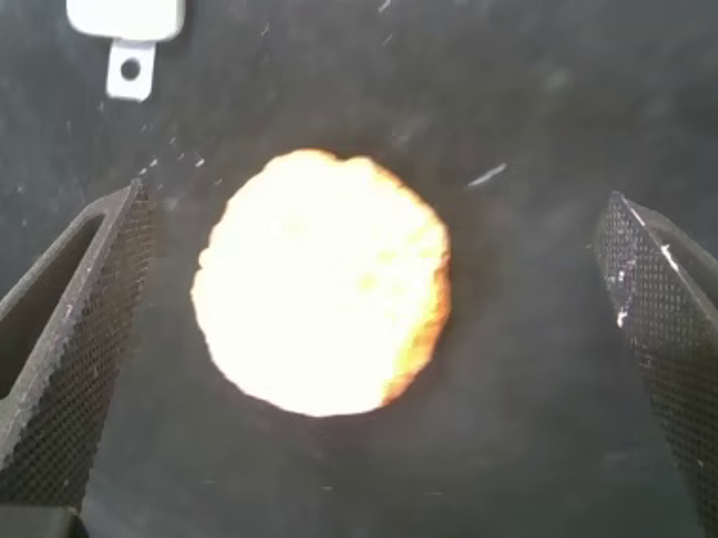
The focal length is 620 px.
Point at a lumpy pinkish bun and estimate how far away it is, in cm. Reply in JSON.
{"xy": [323, 281], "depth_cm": 17.0}
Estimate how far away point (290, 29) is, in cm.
19.6
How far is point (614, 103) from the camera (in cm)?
18.1
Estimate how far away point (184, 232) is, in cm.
21.9
